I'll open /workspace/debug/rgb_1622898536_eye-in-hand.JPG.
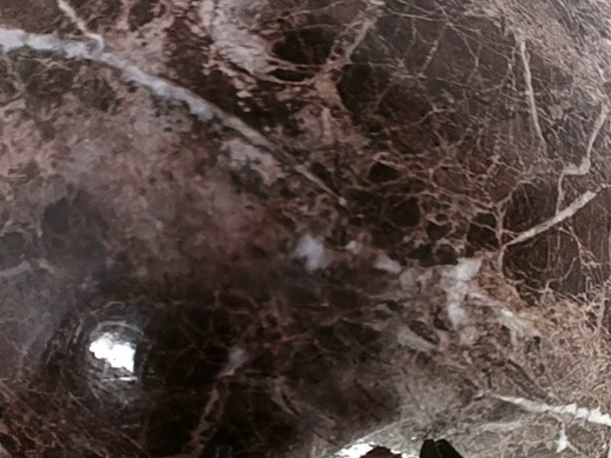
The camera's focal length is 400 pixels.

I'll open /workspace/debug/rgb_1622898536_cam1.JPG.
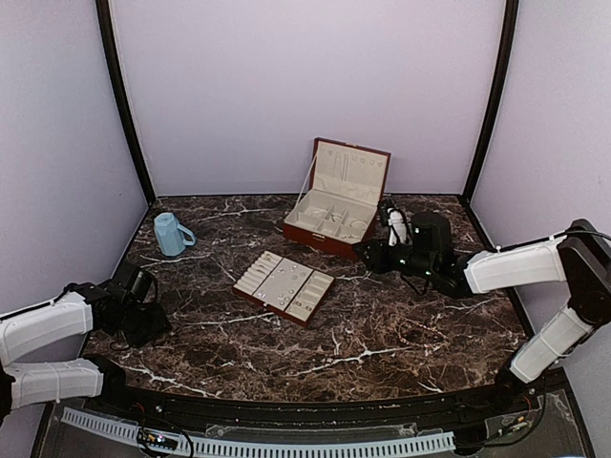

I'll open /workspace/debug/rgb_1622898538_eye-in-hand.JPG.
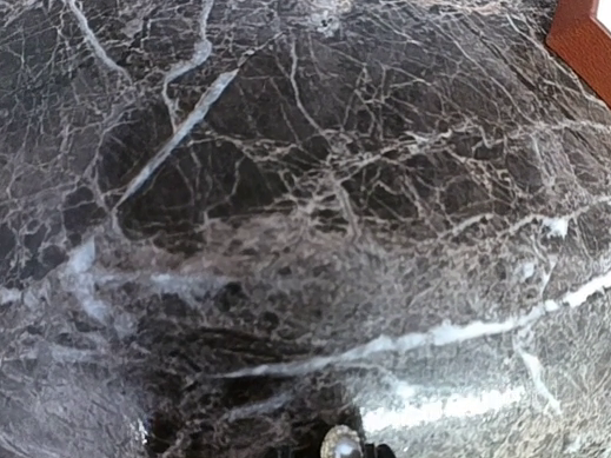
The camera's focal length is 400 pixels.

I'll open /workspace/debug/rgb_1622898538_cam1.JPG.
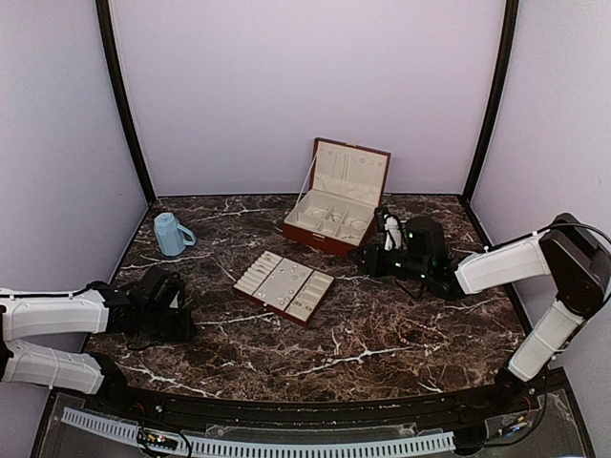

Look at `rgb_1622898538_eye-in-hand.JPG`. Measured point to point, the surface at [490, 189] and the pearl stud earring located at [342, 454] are 8 cm apart.
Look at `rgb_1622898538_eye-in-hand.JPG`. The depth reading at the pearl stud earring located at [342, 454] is 9 cm.
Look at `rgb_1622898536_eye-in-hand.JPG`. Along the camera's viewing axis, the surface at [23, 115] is 8 cm out.
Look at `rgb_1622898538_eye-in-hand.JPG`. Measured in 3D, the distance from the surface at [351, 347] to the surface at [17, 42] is 13 cm.
